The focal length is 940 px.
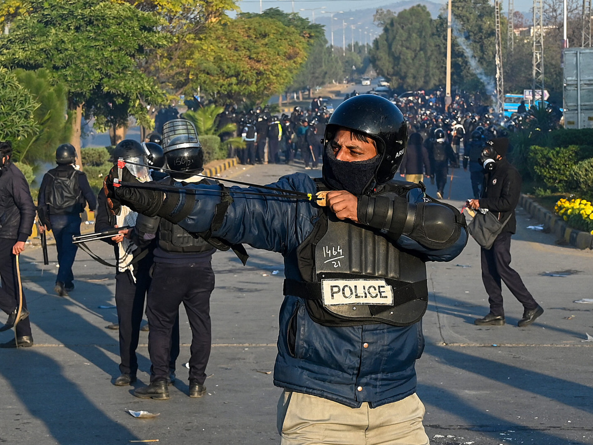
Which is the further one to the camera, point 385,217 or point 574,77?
point 574,77

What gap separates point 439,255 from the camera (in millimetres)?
3127

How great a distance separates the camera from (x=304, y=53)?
45438 millimetres

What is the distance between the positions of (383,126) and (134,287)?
147 inches

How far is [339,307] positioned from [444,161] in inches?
690

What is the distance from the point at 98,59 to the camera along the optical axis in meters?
20.2

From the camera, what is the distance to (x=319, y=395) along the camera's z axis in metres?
3.01

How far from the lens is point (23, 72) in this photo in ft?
56.0

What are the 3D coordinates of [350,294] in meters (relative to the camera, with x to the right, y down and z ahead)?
(0.17, 0.23, 3.01)

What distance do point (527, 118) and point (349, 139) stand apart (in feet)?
85.6

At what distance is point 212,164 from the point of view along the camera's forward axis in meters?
27.7

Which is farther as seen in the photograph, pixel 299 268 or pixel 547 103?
pixel 547 103

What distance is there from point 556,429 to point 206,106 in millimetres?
30504

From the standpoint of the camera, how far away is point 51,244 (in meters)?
14.0

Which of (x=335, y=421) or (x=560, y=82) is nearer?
(x=335, y=421)

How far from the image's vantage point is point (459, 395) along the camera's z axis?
20.0 ft

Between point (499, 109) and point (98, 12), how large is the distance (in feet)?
116

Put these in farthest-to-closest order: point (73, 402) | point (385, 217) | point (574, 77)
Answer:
point (574, 77), point (73, 402), point (385, 217)

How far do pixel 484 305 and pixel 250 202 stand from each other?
645cm

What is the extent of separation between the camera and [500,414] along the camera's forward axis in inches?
222

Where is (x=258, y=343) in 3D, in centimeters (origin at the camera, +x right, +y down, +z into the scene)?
(-31, 99, 772)

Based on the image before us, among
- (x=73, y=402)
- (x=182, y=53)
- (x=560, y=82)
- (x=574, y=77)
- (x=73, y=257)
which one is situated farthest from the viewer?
(x=560, y=82)

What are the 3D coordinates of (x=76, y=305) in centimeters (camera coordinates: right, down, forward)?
(-220, 83, 939)
